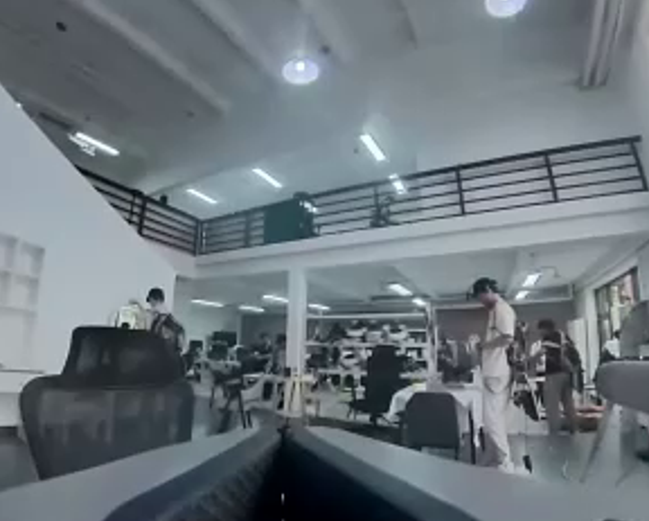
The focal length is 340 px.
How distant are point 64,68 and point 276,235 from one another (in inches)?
212.99

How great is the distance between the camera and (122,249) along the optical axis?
3.849 meters

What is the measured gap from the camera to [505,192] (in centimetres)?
505.3

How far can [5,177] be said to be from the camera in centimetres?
249.0

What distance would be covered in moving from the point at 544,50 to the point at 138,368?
7586 millimetres

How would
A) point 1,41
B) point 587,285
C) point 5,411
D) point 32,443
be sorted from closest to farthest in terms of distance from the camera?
1. point 32,443
2. point 5,411
3. point 1,41
4. point 587,285

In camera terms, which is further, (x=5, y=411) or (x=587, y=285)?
(x=587, y=285)

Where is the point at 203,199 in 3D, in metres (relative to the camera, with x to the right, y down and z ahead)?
(-3.010, -1.548, 8.148)

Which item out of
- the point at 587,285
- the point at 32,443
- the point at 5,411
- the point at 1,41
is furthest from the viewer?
the point at 587,285

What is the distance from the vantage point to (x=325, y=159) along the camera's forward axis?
746.1cm

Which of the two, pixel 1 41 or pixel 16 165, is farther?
pixel 1 41

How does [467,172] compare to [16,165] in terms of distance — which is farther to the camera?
[467,172]

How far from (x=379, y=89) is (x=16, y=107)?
598.7 cm

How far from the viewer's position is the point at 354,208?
6121 millimetres

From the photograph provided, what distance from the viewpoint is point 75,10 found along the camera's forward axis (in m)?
3.980

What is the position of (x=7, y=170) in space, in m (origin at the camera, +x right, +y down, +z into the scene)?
(-3.141, -0.925, 2.512)

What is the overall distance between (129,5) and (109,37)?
0.710 meters

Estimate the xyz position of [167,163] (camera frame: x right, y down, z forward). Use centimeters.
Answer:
(-382.7, -242.5, 769.4)

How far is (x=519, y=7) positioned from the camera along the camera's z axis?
3798mm

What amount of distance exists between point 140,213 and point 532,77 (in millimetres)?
7781

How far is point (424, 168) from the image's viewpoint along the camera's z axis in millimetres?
5974

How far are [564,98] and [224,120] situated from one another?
269.35 inches

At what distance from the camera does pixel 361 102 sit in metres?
6.485
